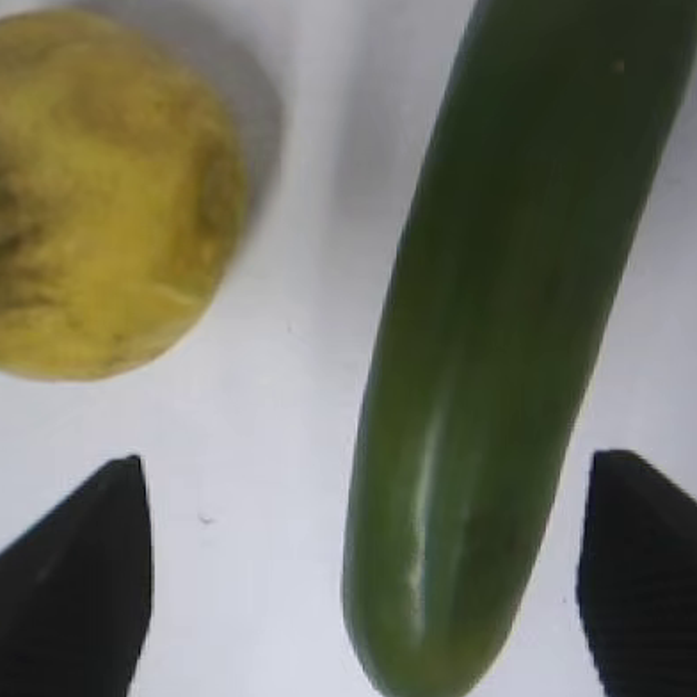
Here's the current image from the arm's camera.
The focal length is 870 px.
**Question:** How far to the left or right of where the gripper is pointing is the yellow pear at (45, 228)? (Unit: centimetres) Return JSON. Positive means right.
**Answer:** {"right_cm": -5.3}

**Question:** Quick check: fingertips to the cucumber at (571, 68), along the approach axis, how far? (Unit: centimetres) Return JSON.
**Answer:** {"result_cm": 5.7}

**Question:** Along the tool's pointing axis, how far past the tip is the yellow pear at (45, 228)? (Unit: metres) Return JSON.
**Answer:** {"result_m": 0.044}

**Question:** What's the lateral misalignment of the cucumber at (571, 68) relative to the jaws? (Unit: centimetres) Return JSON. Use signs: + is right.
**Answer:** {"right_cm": 3.8}

